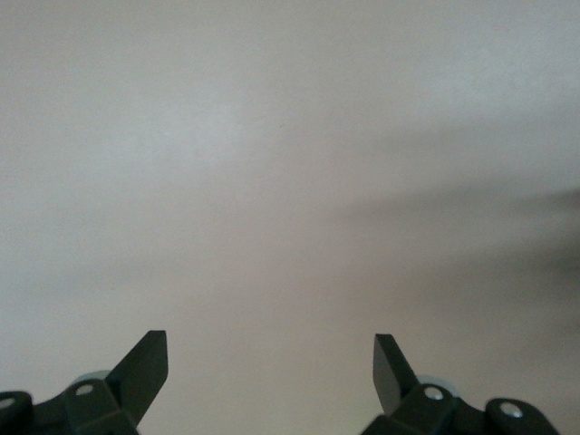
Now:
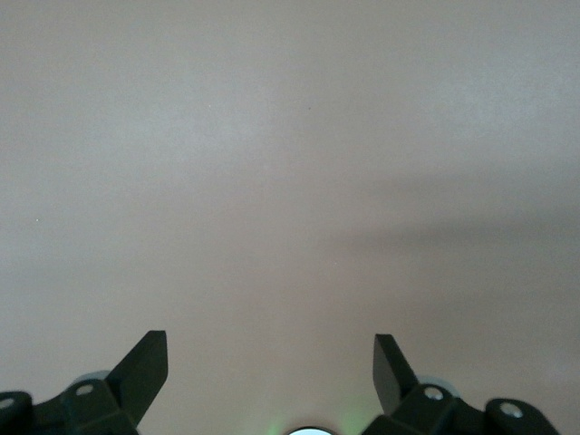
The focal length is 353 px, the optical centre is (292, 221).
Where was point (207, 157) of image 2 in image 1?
[170, 191]
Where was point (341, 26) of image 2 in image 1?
[308, 24]
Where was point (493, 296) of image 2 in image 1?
[514, 321]
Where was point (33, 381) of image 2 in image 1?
out of view
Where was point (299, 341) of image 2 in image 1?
[296, 383]
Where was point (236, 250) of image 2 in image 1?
[215, 292]
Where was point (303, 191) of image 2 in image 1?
[283, 221]
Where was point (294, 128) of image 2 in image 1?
[265, 150]
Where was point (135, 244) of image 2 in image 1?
[103, 293]
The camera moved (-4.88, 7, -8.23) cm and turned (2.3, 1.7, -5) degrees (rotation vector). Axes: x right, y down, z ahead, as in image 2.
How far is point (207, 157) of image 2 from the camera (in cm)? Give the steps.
Match in image 1: (170, 191)
Lens distortion: small
Corrected for the turn = (170, 191) rotated by (-2.3, -1.7, 5) degrees = (161, 194)
Shift in x = 161 - 207 = -46 px
Pixels from centre = 161 - 292 = -131 px
Depth = (focal length × move right - pixels from centre × move ahead) / shift = (353 × (-4.88) - (-131) × (-8.23)) / (-46) = (-1722.64 - 1078.13) / (-46) = -2800.77 / (-46) = 60.9 cm
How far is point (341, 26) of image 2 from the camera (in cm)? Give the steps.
Match in image 1: (308, 24)
Lens distortion: small
Corrected for the turn = (308, 24) rotated by (-2.3, -1.7, 5) degrees = (313, 44)
Shift in x = 313 - 341 = -28 px
Pixels from centre = 313 - 292 = 21 px
Depth = (focal length × move right - pixels from centre × move ahead) / shift = (353 × (-4.88) - 21 × (-8.23)) / (-28) = (-1722.64 - (-172.83)) / (-28) = -1549.81 / (-28) = 55.4 cm
